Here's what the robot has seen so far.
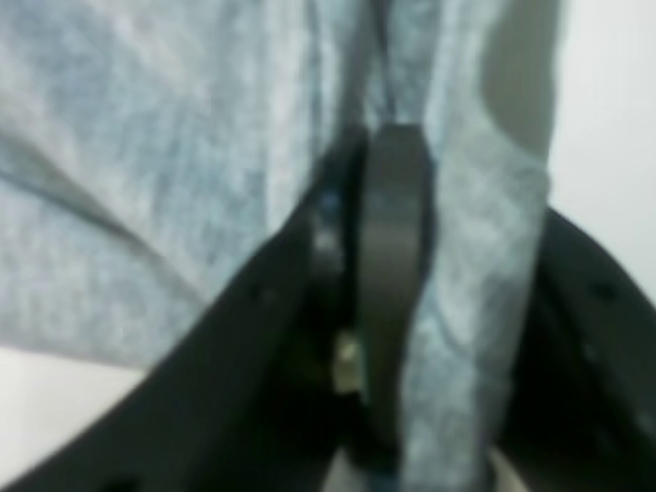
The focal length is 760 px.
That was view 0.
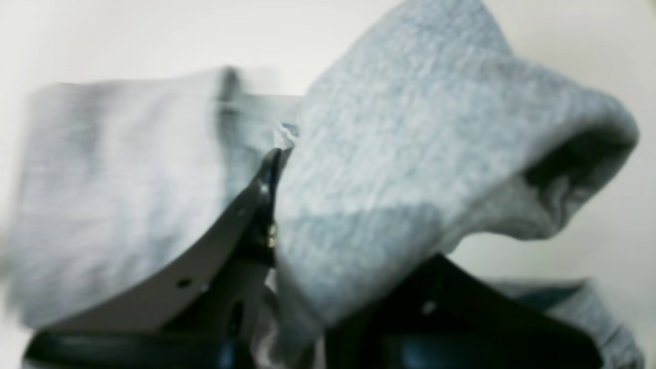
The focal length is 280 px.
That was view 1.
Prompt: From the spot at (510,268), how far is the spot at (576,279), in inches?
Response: Around 1.6 in.

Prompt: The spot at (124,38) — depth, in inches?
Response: The spot at (124,38) sits about 8.8 in away.

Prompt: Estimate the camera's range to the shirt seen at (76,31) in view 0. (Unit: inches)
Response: The camera is 5.5 in from the shirt seen at (76,31) in view 0.

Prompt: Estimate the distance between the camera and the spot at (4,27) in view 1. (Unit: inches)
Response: 9.4 in.

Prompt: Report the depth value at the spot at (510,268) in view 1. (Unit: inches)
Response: It's about 7.1 in away.

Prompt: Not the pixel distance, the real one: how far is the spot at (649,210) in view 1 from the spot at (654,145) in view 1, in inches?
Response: The distance is about 1.6 in.

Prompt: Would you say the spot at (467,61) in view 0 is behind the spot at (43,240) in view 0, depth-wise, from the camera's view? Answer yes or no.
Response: No

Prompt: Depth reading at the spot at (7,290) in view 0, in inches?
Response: Its depth is about 5.7 in.

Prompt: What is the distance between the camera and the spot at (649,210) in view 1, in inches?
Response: Approximately 6.8 in.

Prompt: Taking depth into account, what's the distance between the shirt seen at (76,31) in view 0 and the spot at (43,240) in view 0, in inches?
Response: Best guess: 1.4 in.

